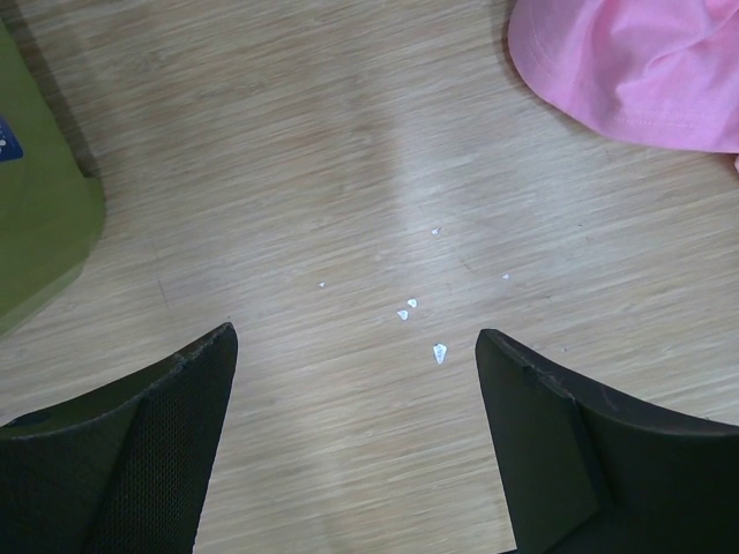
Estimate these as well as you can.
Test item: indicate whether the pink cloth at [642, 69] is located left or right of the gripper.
right
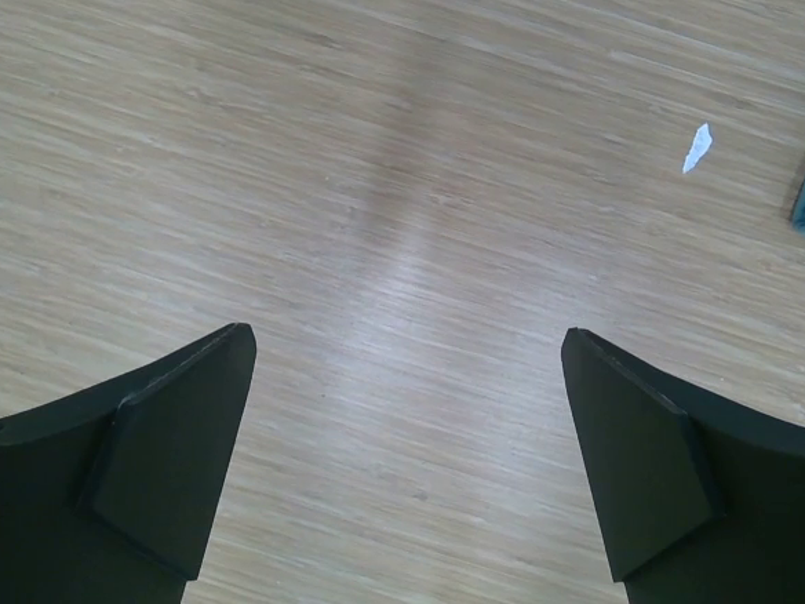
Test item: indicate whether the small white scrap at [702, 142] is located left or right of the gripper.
right
